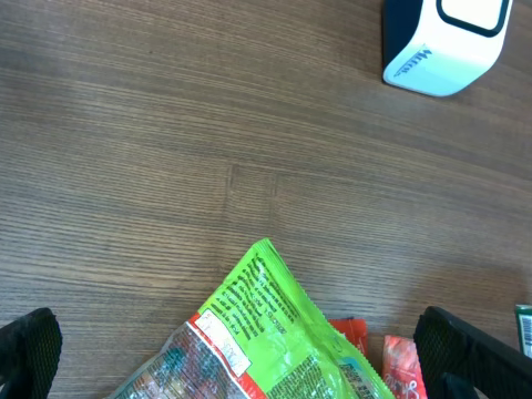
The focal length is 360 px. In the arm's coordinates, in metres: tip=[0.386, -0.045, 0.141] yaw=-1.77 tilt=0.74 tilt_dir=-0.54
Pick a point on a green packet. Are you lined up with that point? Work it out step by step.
Green packet: pixel (257, 348)
Where the gripper would land if lowered straight down: (169, 302)
Gap right in the image ≈ 0.054 m
Gap up in the image ≈ -0.027 m
Image right, in the arm's axes = (cos(yaw), sin(yaw)) = (cos(-1.77), sin(-1.77)) = (-0.198, -0.980)
Image up, in the arm's axes = (-sin(yaw), cos(yaw)) = (0.980, -0.198)
Move = gap right × image right + gap up × image up = 0.054 × (-0.198, -0.980) + (-0.027) × (0.980, -0.198) = (-0.037, -0.048) m
New position = tip + move = (0.386, -0.045) + (-0.037, -0.048) = (0.349, -0.093) m
Distance to move = √((-0.037)² + (-0.048)²) = 0.061 m
Lined up (within 0.02 m)? 0.061 ≥ 0.02, so no
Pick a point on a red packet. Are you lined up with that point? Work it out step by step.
Red packet: pixel (400, 367)
Where the gripper would land if lowered straight down: (169, 302)
Gap right in the image ≈ 0.166 m
Gap up in the image ≈ -0.045 m
Image right, in the arm's axes = (cos(yaw), sin(yaw)) = (cos(-1.77), sin(-1.77)) = (-0.198, -0.980)
Image up, in the arm's axes = (-sin(yaw), cos(yaw)) = (0.980, -0.198)
Move = gap right × image right + gap up × image up = 0.166 × (-0.198, -0.980) + (-0.045) × (0.980, -0.198) = (-0.077, -0.154) m
New position = tip + move = (0.386, -0.045) + (-0.077, -0.154) = (0.309, -0.199) m
Distance to move = √((-0.077)² + (-0.154)²) = 0.172 m
Lined up (within 0.02 m)? 0.172 ≥ 0.02, so no
